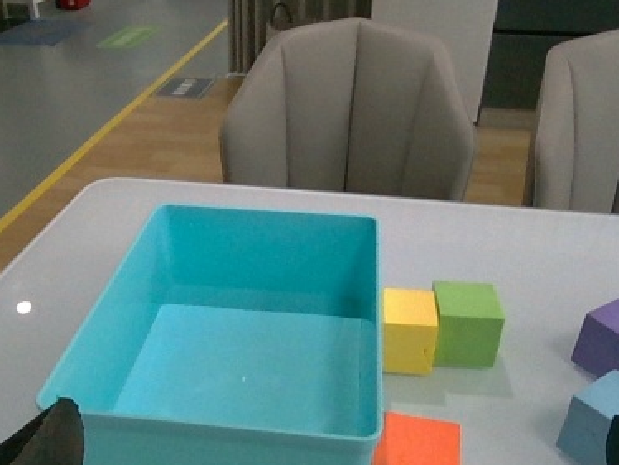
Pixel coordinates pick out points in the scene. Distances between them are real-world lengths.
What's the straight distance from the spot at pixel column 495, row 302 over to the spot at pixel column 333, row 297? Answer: ~18.1 centimeters
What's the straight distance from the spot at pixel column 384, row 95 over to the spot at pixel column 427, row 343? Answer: ~54.7 centimeters
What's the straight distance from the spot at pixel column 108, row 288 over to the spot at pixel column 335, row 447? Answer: ~25.8 centimeters
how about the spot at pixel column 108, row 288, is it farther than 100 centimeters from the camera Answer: nope
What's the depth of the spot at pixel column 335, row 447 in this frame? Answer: ~42.2 centimeters
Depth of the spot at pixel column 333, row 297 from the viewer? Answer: ~73.4 centimeters
